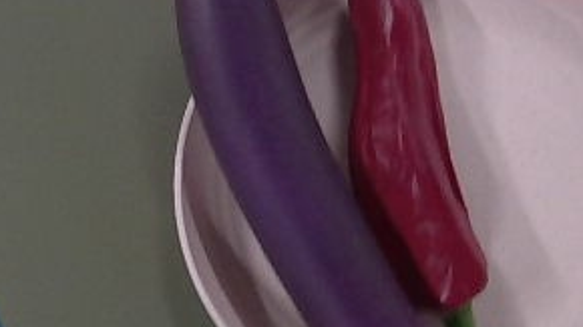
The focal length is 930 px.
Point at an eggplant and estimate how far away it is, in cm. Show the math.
Location: (292, 191)
Opposite edges: (280, 278), (371, 234)
Size in pixels = sqrt((371 - 280)^2 + (278 - 234)^2) = 101 px
Real size: about 3.9 cm
Depth = focal length * real size / size in pixels = 930 * 3.9 / 101 = 35.9 cm
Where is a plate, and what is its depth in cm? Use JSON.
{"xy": [573, 119], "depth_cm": 37.6}
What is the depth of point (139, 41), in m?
0.400
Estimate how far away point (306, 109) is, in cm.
36.3
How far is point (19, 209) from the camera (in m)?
0.405
